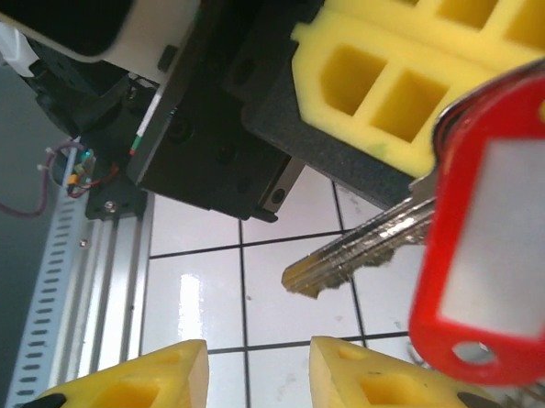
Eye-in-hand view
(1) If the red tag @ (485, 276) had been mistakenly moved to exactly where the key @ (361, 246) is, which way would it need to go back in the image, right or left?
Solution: right
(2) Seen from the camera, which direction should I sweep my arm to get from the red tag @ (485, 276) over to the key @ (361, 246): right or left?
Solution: left
